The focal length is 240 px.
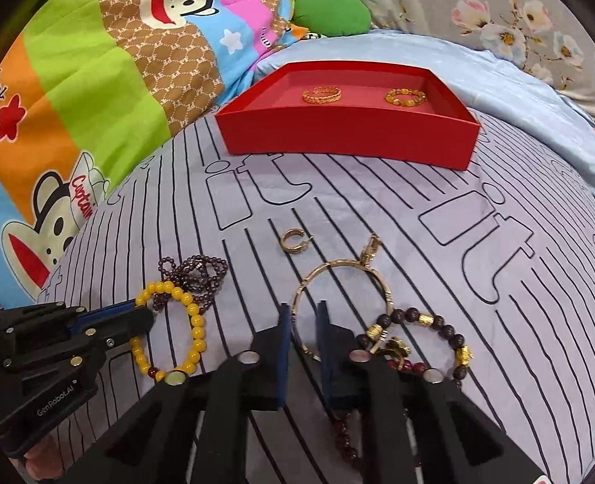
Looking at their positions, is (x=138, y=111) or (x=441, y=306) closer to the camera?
(x=441, y=306)

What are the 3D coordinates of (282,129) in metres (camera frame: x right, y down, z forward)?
(-0.014, -0.101, 0.199)

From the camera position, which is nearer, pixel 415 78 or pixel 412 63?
pixel 415 78

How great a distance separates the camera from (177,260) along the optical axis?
6.49 inches

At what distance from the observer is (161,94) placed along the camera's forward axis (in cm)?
29.0

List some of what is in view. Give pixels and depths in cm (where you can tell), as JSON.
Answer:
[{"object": "thin gold bangle", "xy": [341, 298]}, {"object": "small gold clasp earring", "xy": [370, 249], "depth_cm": 14.0}, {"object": "small gold hoop earring", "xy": [292, 241]}, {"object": "shallow red tray", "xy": [341, 134], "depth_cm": 18.9}]

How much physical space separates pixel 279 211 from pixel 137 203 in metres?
0.171

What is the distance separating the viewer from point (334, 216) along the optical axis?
16.4 centimetres

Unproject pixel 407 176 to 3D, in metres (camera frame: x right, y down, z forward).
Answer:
(0.090, -0.055, 0.179)

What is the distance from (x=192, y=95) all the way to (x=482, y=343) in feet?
1.563

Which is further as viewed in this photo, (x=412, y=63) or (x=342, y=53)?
(x=342, y=53)

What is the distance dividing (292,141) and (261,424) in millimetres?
215

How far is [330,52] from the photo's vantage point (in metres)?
0.408

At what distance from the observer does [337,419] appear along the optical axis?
3.57 inches

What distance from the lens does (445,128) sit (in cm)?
15.0

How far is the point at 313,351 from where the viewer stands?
0.114m

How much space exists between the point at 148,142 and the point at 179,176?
0.140m

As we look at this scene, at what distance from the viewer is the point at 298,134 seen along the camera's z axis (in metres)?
0.199
